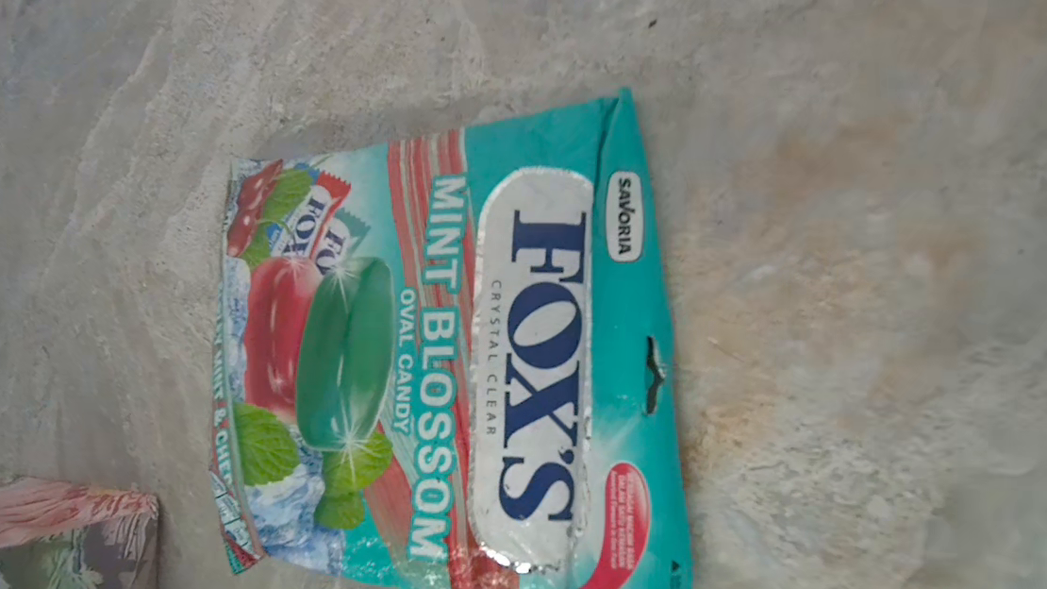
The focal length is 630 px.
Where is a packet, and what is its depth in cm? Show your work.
Pixel: (448, 423)
Edges: (214, 399), (670, 362)
Apparent size = sqrt((670 - 214)^2 + (399 - 362)^2) = 457 px
Physical size: about 13.1 cm
Distance from the camera = focal length * physical size / apparent size = 630 * 13.1 / 457 = 18.1 cm
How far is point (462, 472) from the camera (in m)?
0.16
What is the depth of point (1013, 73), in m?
0.14
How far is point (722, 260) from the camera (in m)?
0.17
